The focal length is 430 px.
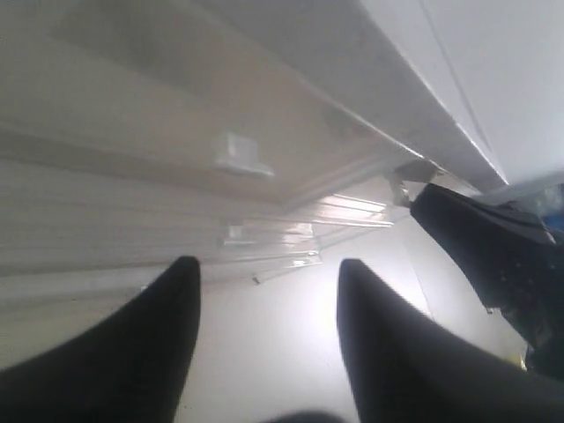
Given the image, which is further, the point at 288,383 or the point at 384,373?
the point at 288,383

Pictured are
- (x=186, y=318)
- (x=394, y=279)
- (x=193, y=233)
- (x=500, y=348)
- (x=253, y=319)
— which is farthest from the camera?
(x=500, y=348)

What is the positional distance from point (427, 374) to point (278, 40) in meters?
0.060

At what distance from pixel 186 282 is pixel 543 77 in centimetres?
80.2

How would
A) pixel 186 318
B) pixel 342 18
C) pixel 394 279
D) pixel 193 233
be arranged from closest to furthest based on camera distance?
pixel 342 18, pixel 186 318, pixel 193 233, pixel 394 279

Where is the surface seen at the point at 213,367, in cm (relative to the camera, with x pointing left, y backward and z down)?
(5.2, -33.9, 13.6)

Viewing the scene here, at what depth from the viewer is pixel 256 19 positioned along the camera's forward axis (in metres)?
0.070

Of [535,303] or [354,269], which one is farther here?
[535,303]

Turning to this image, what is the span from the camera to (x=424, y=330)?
0.270 ft

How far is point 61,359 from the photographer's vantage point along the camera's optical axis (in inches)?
2.60

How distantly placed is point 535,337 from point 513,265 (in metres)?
0.041

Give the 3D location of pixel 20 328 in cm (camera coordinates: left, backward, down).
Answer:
(14.1, -23.8, 7.4)

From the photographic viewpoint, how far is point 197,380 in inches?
12.66

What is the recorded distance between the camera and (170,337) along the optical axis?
0.290ft

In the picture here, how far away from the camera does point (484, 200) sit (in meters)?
0.320

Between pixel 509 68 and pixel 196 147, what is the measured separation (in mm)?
680

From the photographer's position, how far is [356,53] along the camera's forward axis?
0.087m

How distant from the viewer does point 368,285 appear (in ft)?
0.332

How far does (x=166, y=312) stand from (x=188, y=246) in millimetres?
160

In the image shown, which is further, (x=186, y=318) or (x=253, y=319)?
(x=253, y=319)

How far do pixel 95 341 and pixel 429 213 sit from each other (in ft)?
0.815

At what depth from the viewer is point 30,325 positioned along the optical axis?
9.54 inches

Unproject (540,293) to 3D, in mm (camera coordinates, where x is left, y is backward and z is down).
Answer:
(-147, -248, 57)
